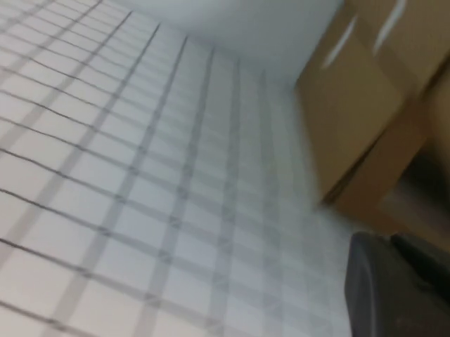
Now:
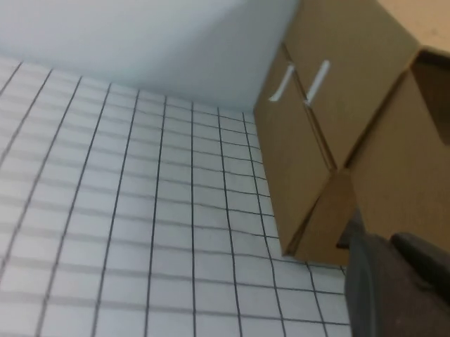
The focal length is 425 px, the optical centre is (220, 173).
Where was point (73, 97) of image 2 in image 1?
[123, 22]
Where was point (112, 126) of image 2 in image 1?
[157, 55]
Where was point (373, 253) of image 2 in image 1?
on the gripper
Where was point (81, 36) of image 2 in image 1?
out of view
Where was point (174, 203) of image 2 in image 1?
[212, 130]
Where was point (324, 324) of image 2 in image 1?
hidden
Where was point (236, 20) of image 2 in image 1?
out of view
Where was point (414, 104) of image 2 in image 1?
out of view
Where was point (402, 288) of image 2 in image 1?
on the gripper
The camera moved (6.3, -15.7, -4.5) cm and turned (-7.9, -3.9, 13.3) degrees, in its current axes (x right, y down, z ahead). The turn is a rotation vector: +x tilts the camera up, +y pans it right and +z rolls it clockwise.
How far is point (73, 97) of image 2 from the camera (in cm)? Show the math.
In image 1: (123, 22)
Lens distortion: small
Without the rotation = (123, 22) rotated by (7.9, 3.9, -13.3) degrees = (108, -19)
Parallax in y = -19 - 97 = -116 px
Pixels from centre = -19 - 173 = -192 px
Depth = (focal length * move down - pixels from centre * move ahead) / parallax = (425 * (-15.7) - (-192) * (-4.5)) / (-116) = (-6672.5 - 864) / (-116) = -7536.5 / (-116) = 65.0 cm
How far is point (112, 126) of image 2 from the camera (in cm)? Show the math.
In image 1: (157, 55)
Lens distortion: small
Without the rotation = (157, 55) rotated by (7.9, 3.9, -13.3) degrees = (151, 6)
Parallax in y = 6 - 126 = -120 px
Pixels from centre = 6 - 173 = -167 px
Depth = (focal length * move down - pixels from centre * move ahead) / parallax = (425 * (-15.7) - (-167) * (-4.5)) / (-120) = (-6672.5 - 751.5) / (-120) = -7424 / (-120) = 61.9 cm
